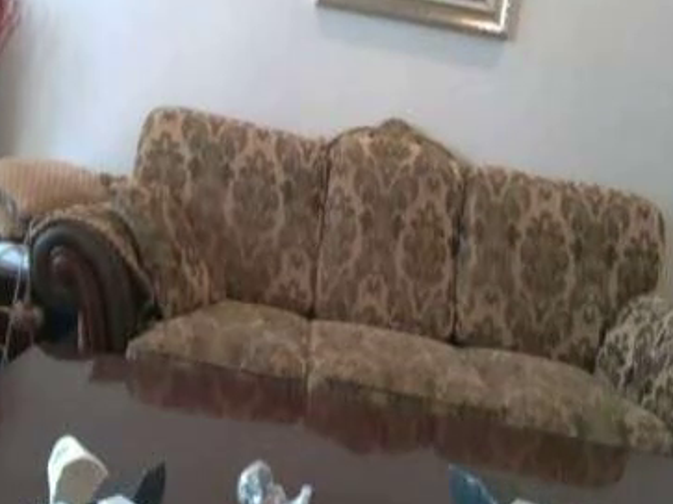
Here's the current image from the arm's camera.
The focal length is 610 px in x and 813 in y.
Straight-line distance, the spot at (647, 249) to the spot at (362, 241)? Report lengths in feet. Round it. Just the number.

4

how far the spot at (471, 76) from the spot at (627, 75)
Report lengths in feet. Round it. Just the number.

2

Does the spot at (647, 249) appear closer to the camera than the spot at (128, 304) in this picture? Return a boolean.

false

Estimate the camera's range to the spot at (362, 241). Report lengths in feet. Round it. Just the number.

8

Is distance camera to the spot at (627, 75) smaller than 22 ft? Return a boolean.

true

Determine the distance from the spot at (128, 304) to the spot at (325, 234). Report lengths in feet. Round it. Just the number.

3

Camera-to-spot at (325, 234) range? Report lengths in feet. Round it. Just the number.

8

